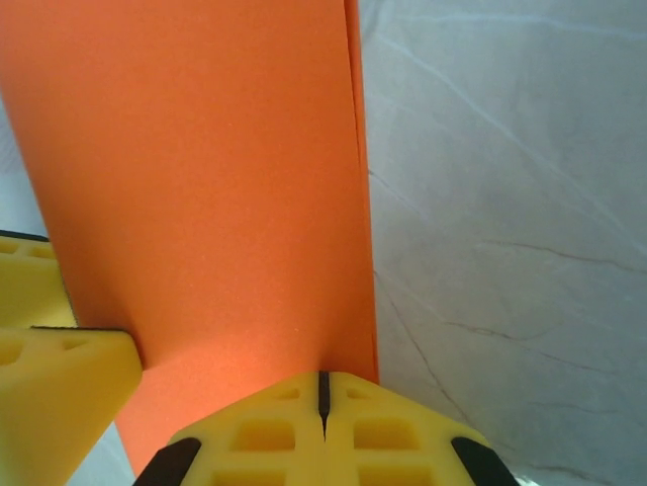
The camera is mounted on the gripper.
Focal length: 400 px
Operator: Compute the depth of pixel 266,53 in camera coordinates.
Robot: I'd estimate 6.8 centimeters.
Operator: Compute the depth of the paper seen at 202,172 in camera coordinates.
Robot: I'd estimate 8.0 centimeters.
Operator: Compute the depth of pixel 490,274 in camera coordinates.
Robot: I'd estimate 6.6 centimeters.
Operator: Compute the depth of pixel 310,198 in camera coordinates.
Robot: I'd estimate 7.5 centimeters.
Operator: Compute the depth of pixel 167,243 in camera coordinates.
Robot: I'd estimate 8.9 centimeters.
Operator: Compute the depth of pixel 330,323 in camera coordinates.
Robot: I'd estimate 8.3 centimeters.
